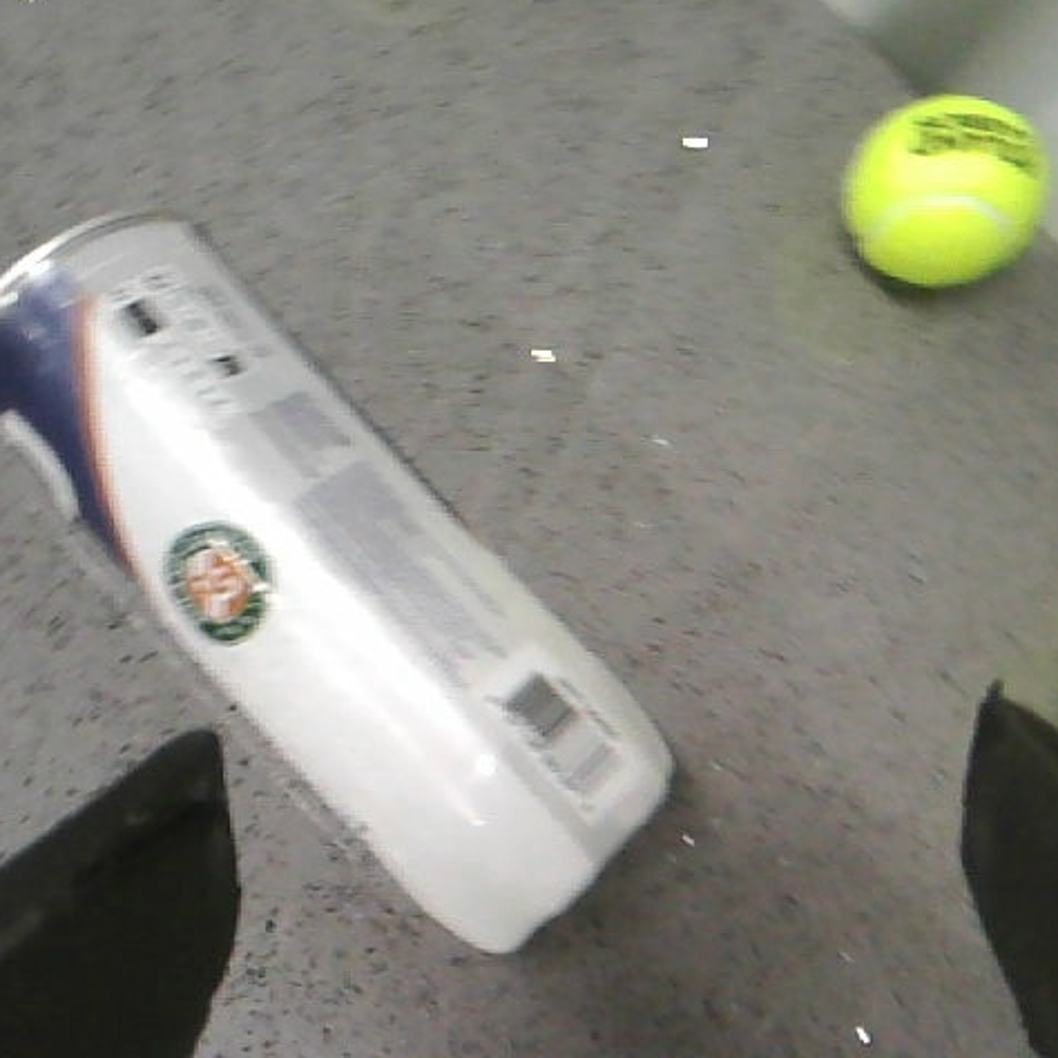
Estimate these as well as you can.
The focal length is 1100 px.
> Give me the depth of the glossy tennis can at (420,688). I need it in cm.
25.6 cm.
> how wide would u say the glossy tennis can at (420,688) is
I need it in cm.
7.1 cm.
